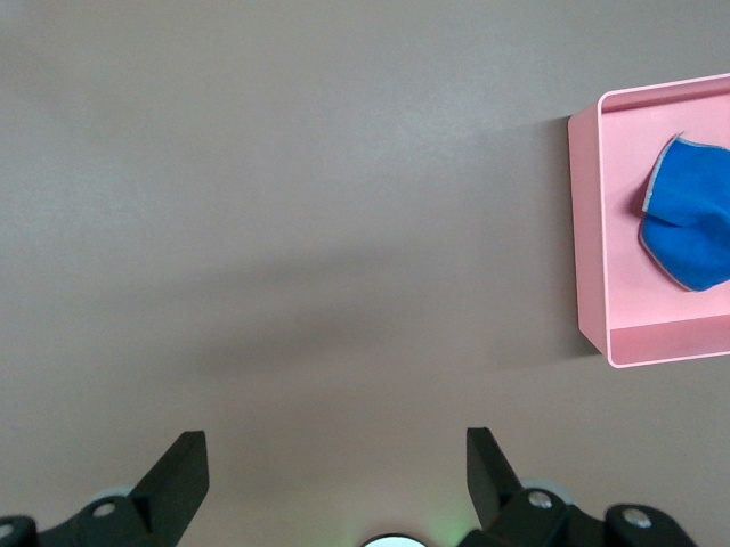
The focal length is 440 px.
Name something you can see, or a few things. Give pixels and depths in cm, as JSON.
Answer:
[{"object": "pink bin", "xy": [587, 229], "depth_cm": 55.0}, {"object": "cloth", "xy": [690, 217], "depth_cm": 53.6}]

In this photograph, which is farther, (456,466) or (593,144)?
(456,466)

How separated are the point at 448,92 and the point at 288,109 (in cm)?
21.1

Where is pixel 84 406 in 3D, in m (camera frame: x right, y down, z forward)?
(-0.436, 0.202, 0.674)

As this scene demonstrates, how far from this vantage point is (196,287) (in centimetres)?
63.2

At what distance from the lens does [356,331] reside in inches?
25.13

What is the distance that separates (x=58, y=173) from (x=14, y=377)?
325mm

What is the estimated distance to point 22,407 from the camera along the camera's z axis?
678 mm

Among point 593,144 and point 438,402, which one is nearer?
point 593,144

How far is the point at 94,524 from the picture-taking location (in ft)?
0.322

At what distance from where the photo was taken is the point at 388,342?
0.640 m

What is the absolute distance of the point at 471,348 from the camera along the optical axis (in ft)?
2.096

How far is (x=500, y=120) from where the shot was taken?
575mm

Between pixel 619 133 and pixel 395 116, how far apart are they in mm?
295

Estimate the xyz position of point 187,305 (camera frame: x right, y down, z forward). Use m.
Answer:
(-0.261, 0.044, 0.638)

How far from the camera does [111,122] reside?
0.589 metres

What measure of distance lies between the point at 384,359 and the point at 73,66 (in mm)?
578

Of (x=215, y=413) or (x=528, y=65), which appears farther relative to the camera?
(x=215, y=413)
